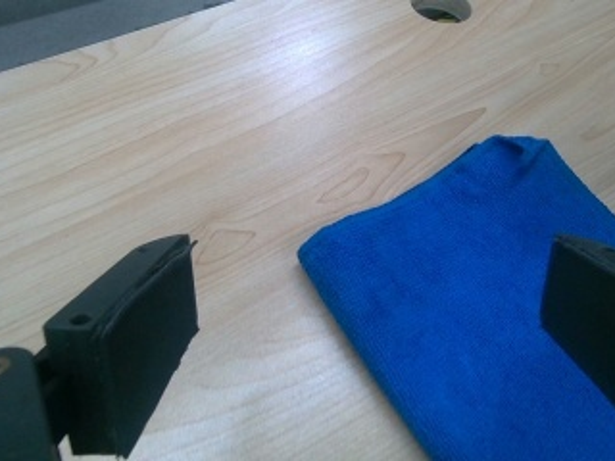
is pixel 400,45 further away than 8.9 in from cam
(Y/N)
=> Y.
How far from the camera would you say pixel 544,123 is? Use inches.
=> ~10.2 in.
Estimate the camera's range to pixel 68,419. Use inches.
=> ~2.6 in.
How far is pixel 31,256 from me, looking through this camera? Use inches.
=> ~7.8 in.
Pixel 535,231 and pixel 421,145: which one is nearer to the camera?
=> Pixel 535,231.
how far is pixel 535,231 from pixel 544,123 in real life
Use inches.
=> ~3.6 in.
